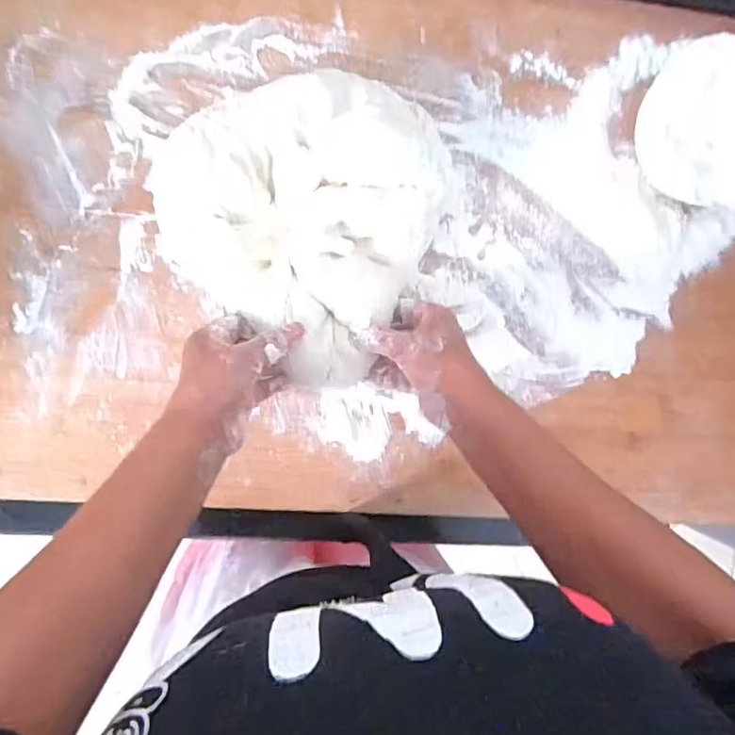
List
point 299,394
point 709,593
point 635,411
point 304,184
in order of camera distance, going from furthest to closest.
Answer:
point 635,411
point 299,394
point 304,184
point 709,593

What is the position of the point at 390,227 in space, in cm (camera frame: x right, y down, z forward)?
(1.9, -11.7, 47.7)

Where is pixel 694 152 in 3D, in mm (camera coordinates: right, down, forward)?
(284, -187, 496)

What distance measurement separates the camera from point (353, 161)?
452 millimetres

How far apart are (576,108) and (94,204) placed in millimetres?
456

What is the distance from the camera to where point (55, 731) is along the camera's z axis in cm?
26.5

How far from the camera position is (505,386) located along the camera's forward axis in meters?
0.55

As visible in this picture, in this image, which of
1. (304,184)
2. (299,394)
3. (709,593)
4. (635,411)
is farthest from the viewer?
(635,411)

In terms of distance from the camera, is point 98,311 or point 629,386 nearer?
point 98,311

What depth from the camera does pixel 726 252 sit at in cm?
58.5

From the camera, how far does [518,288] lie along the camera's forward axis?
552 mm

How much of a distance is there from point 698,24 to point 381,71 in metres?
0.33

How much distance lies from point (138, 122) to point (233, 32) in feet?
0.38

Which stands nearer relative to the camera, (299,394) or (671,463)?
(299,394)

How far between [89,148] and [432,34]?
32.4 cm

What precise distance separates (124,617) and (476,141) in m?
0.48

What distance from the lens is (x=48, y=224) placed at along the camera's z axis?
491mm

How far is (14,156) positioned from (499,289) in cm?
44.2

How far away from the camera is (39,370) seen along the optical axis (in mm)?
501

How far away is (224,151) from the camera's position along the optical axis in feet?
1.46

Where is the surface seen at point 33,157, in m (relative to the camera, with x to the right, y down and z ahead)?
(-0.282, -0.177, 0.482)

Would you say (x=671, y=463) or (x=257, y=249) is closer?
(x=257, y=249)

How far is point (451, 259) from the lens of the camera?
54.1 cm
